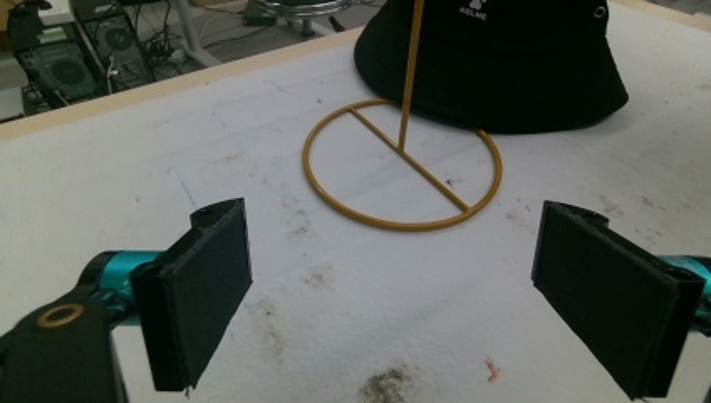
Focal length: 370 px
Question: Looking at this photo, what's the depth of pixel (399, 361)? A rough figure will do.
Answer: Close to 8 inches.

Question: Could you check which is nearer to the camera, pixel (119, 261) or pixel (522, 165)?
Answer: Looks like pixel (119, 261).

Question: Estimate how far from the lens pixel (202, 287) is. A rough figure will do.
Answer: It's 3 inches away.

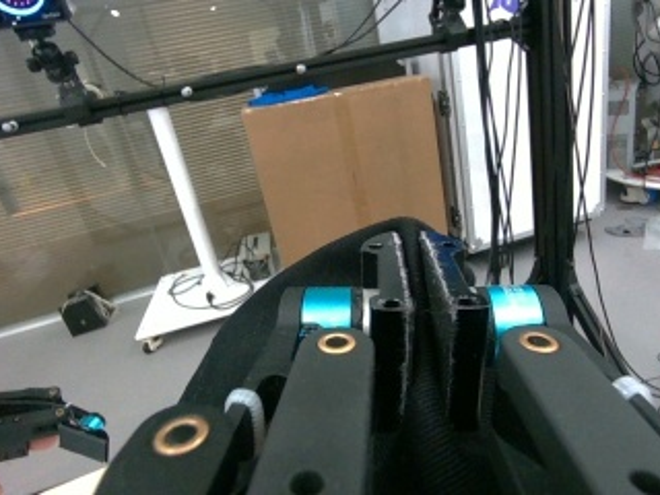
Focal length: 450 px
Question: Looking at this photo, what's the depth of pixel (40, 110)? A rough figure will do.
Answer: Close to 35 inches.

Question: Could you check which is nearer to the camera, pixel (9, 452) or pixel (203, 279)?
Answer: Looks like pixel (9, 452).

Question: Estimate how far from the lens pixel (23, 407) is. A rough figure will do.
Answer: It's 14 inches away.

